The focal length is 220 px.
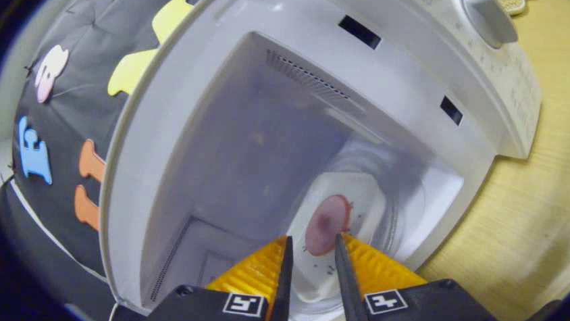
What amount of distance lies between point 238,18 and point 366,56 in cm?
6.4

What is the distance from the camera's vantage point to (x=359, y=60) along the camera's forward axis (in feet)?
0.287

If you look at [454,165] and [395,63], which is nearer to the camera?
[395,63]

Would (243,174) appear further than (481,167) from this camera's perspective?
Yes

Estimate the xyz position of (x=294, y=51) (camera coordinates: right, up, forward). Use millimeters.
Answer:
(3, 55, 85)

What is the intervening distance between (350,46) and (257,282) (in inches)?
5.15

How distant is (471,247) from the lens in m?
0.117

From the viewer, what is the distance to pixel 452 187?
127mm

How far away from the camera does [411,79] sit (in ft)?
0.302

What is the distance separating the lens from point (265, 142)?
0.393m

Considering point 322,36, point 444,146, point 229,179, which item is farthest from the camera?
point 229,179

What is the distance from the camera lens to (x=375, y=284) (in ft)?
0.263

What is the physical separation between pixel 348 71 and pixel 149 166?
11.0cm

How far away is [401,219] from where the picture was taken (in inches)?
6.28

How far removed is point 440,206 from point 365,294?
110 mm

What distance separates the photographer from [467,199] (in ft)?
0.414

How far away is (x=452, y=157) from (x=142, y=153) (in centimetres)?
18.2

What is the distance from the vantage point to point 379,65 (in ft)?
0.291

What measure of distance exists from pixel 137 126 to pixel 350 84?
10.6 cm

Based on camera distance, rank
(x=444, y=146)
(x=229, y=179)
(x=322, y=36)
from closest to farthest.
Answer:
1. (x=322, y=36)
2. (x=444, y=146)
3. (x=229, y=179)

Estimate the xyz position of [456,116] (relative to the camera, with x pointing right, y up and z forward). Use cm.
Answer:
(10.7, 3.0, 10.2)

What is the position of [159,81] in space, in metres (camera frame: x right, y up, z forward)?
(-0.060, 0.041, 0.083)

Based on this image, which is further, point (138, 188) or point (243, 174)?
point (243, 174)
